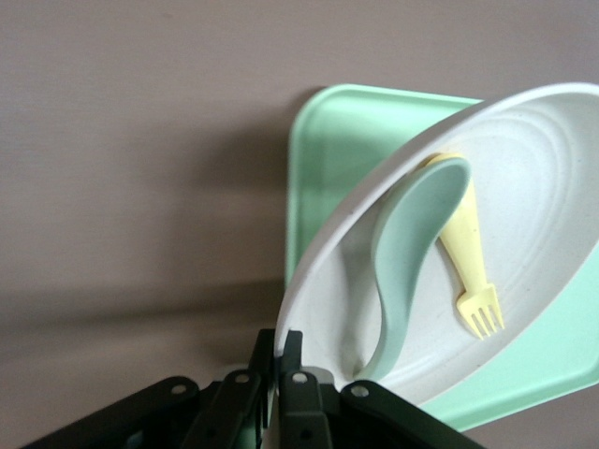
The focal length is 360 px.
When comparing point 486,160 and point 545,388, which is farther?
point 545,388

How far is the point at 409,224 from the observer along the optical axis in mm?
160

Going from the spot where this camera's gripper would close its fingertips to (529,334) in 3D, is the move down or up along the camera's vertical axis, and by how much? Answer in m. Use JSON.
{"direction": "down", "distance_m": 0.036}

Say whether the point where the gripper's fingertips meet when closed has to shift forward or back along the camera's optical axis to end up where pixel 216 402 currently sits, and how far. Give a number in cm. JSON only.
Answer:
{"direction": "back", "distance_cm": 6.5}

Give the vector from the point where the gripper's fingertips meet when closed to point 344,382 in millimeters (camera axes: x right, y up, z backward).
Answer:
(34, -23, -37)

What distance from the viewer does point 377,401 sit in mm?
105

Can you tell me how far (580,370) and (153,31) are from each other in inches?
19.42

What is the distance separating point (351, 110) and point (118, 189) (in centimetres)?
13.7

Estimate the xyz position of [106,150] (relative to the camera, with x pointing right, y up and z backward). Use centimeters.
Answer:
(-9.6, 3.8, -17.6)

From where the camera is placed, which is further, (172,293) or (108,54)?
(172,293)

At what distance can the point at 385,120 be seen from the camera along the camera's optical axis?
22.7cm

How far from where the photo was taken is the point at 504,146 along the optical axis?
0.17 metres

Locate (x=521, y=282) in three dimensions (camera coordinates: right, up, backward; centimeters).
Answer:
(13.9, -3.5, -22.8)

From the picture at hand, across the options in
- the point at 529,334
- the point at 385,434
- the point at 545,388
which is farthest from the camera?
the point at 545,388

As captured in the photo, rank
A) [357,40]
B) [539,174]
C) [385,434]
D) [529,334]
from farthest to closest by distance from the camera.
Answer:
[529,334], [357,40], [539,174], [385,434]

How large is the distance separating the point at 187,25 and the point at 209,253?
0.12 meters

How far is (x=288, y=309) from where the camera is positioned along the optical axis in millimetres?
141

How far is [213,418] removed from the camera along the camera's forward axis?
9.1 cm

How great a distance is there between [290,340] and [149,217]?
0.10 metres

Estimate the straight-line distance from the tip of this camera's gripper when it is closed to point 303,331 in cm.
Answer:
1.9

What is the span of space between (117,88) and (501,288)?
0.24 meters

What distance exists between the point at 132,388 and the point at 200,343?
0.145 feet

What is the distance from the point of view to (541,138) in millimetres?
169

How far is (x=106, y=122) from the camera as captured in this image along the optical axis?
0.570 feet

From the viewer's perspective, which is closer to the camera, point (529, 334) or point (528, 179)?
point (528, 179)

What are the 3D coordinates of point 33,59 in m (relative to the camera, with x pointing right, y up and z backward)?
(-0.118, 0.074, -0.158)

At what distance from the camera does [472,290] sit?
0.21 m
